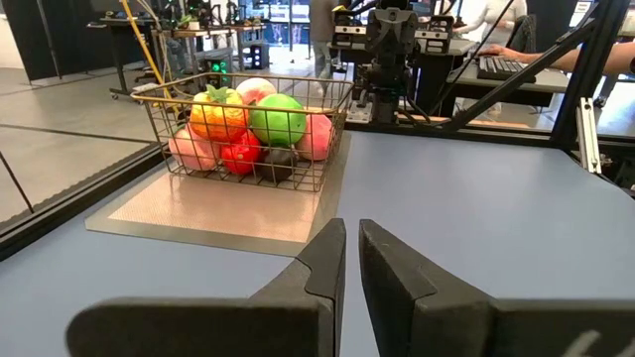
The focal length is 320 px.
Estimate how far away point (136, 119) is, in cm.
366.8
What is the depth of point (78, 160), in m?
2.651
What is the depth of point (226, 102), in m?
0.445
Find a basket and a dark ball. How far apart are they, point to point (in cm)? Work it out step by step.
Basket: pixel (241, 143), depth ≈ 46.5 cm
Dark ball: pixel (279, 157), depth ≈ 48.5 cm
Difference in the image plane ≈ 5.5 cm
Depth difference = 48.5 − 46.5 = 2.0 cm
Straight-line distance = √(difference in the image plane² + depth difference²) = √(5.5² + 2.0²) = 5.9 cm
